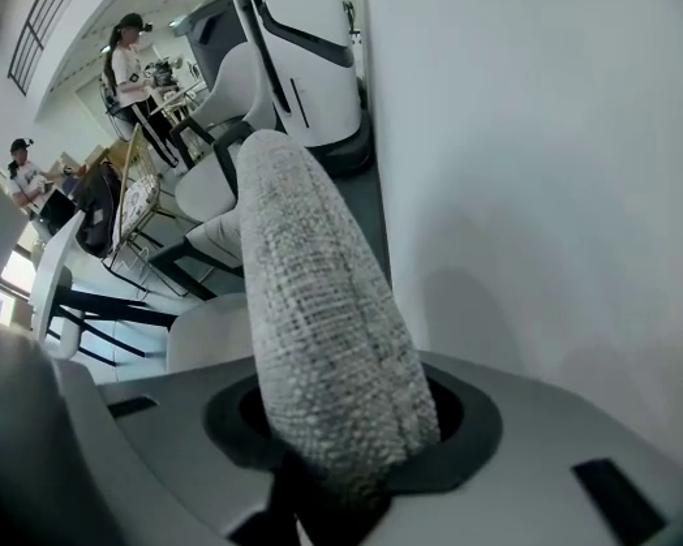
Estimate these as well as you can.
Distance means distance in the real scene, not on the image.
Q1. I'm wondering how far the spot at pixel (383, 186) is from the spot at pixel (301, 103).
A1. Approx. 537 mm.

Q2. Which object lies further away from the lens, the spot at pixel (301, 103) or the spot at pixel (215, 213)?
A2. The spot at pixel (301, 103).

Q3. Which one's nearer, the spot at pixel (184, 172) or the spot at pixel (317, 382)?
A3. The spot at pixel (317, 382).

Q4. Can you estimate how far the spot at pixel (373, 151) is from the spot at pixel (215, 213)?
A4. Approx. 938 mm.

